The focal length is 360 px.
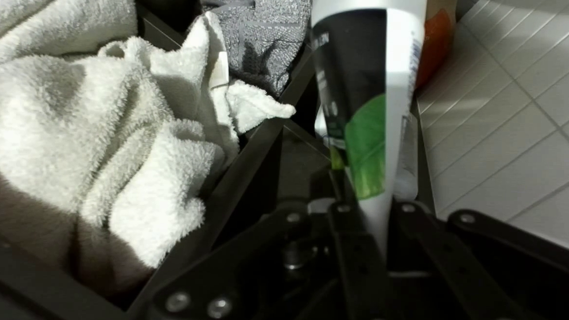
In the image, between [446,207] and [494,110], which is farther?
[494,110]

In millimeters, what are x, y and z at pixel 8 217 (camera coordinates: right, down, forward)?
(-146, 31, 193)

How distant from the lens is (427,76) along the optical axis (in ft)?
2.435

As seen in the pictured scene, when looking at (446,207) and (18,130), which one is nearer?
(18,130)

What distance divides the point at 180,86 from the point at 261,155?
0.306ft

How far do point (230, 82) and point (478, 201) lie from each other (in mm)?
294

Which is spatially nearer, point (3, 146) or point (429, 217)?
point (429, 217)

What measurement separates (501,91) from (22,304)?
1.820 feet

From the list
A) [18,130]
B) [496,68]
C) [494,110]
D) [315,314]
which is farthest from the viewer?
[496,68]

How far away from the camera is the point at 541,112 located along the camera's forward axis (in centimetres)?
38.7

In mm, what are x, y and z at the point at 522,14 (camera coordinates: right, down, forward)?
(402, -246, 594)

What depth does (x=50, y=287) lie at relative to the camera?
0.154m

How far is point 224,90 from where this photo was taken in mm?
338

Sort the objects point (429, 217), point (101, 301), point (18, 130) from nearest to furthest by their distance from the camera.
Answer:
point (429, 217)
point (101, 301)
point (18, 130)

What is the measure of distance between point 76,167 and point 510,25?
69.1cm

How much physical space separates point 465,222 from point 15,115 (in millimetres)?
217

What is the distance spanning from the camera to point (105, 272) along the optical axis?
22.3 cm

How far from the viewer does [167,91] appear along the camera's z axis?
12.46 inches

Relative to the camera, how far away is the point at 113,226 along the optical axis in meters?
0.211

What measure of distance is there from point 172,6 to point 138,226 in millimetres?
377

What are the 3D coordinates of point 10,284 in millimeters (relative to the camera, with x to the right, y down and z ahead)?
(-111, 50, 147)

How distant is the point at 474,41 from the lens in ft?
2.310

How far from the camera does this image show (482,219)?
0.118m
